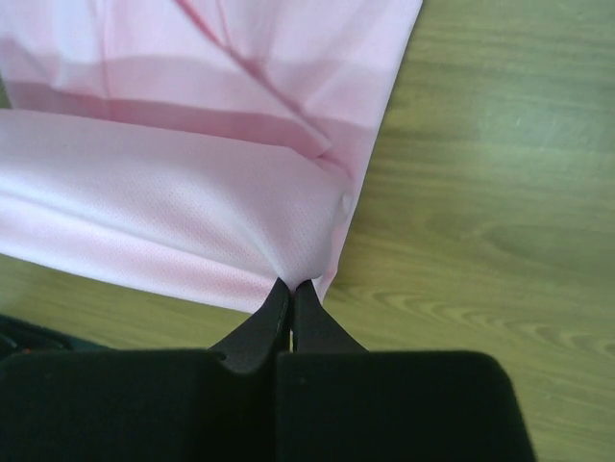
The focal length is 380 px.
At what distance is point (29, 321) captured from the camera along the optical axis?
0.452 m

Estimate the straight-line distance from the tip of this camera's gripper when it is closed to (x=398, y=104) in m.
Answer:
0.103

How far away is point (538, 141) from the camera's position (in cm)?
17.9

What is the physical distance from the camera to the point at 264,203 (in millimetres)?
131

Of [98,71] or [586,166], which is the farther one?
[98,71]

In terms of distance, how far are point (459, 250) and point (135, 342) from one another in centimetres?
34.8

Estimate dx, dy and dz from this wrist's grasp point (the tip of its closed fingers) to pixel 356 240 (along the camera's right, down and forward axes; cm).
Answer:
(3.6, -1.5, 9.4)

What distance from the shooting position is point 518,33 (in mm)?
156

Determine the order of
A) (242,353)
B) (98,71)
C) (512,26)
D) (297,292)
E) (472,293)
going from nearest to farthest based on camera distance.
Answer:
(242,353) < (297,292) < (512,26) < (98,71) < (472,293)

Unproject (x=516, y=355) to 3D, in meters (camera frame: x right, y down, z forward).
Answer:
(0.146, 0.086, 0.265)

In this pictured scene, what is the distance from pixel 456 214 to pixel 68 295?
1.252 ft

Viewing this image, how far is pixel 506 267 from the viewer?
224 mm

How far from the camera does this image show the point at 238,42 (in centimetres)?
18.8

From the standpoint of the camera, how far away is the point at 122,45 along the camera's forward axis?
20.5 centimetres

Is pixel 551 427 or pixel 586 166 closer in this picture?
pixel 586 166

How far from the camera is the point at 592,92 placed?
161 millimetres

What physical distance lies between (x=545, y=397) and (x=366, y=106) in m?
0.257

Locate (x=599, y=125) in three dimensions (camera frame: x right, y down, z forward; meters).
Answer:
(0.129, -0.048, 0.168)

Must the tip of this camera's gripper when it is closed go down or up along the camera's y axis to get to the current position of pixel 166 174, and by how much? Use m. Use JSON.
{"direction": "up", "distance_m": 0.042}

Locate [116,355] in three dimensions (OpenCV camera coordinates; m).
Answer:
(-0.018, 0.011, 0.035)

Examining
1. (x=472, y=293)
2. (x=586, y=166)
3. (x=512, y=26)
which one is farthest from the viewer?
(x=472, y=293)

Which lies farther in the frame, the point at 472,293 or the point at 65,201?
the point at 472,293

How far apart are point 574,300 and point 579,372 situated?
70mm

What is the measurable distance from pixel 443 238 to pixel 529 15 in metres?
0.117

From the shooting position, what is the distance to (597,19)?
0.147 meters

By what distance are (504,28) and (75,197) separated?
19.5 cm

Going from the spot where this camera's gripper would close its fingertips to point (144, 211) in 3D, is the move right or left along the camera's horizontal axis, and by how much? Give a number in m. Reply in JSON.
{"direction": "left", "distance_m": 0.058}
